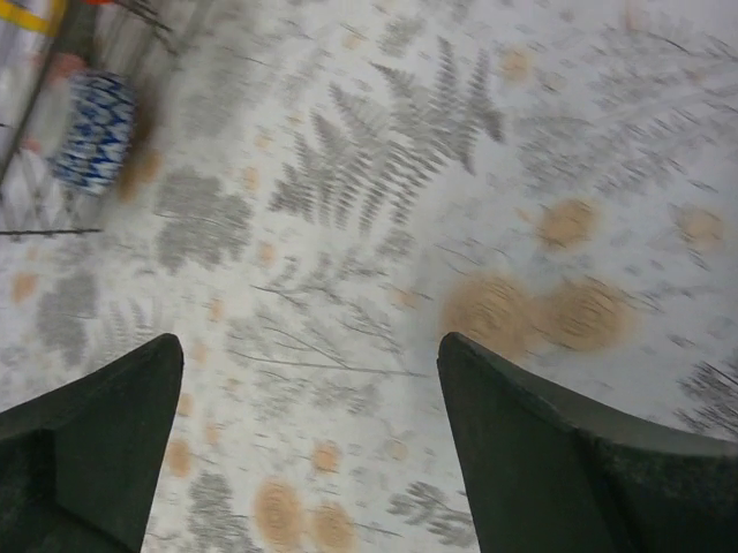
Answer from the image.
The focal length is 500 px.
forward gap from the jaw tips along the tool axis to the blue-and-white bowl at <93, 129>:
27.1 centimetres
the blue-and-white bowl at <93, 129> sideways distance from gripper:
17.7 centimetres left
